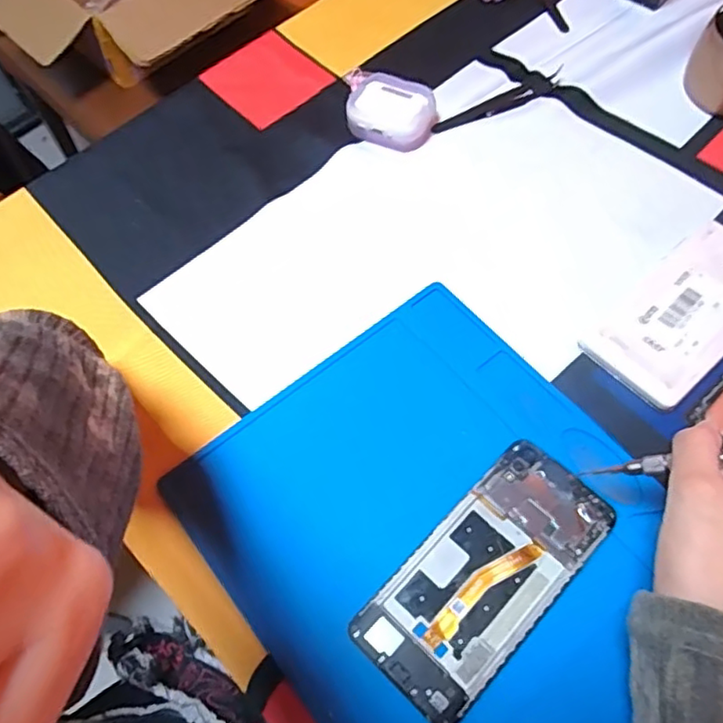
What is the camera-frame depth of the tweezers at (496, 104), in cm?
47.8
